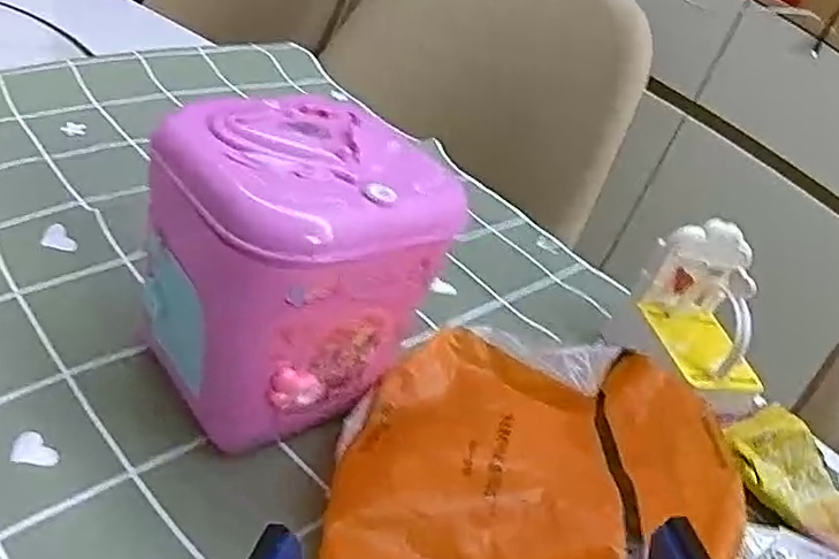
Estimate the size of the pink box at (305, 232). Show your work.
Real size ~ 10.6 cm
Opposite edges: (298, 431), (311, 95)
Size in the image = sqrt((311 - 298)**2 + (431 - 95)**2) = 336 px
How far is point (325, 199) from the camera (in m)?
0.173
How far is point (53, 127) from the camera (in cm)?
31.2
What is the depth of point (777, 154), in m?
0.899
